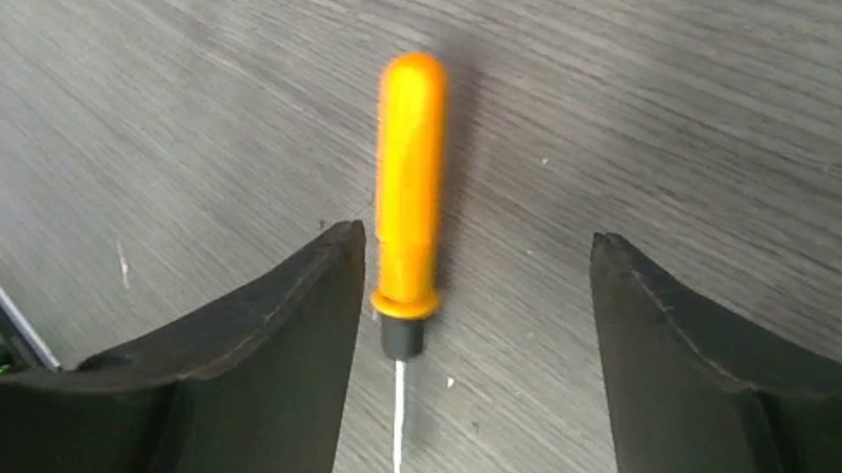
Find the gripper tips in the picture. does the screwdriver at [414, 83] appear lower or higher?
higher
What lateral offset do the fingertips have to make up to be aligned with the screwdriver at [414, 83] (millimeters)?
left: 16mm
